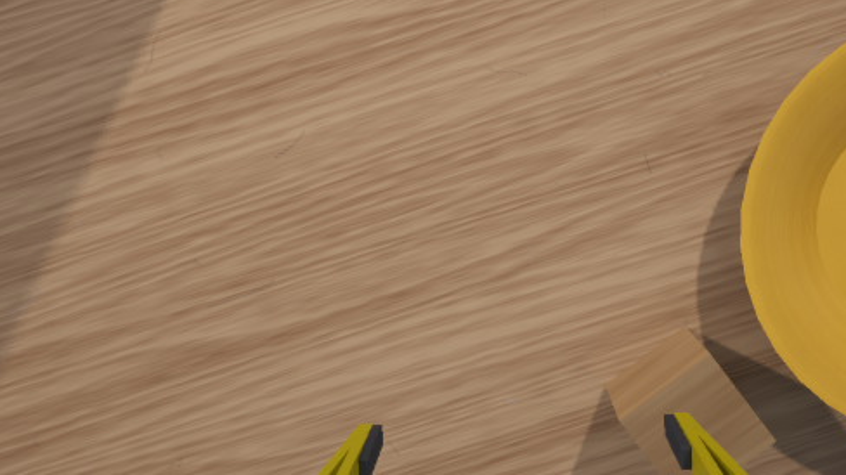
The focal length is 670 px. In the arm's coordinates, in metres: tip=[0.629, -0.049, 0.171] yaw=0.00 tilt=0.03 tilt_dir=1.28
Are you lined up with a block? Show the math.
Block: at (685, 389)
Going straight down, the gripper lands at: (516, 312)
Error right in the image ~ 0.051 m
Error up in the image ~ -0.018 m
Image right, in the arm's axes = (cos(yaw), sin(yaw)) = (cos(0.00), sin(0.00)) = (1.000, 0.000)
Image up, in the arm's axes = (-sin(yaw), cos(yaw)) = (0.000, 1.000)
Move = error right * image right + error up * image up = 0.051 * (1.000, 0.000) + (-0.018) * (0.000, 1.000) = (0.051, -0.018) m
Target = tip + move = (0.629, -0.049) + (0.051, -0.018) = (0.680, -0.067) m
Distance to move = sqrt(0.051**2 + (-0.018)**2) = 0.054 m
Lined up (within 0.02 m)? 0.054 >= 0.02, so no
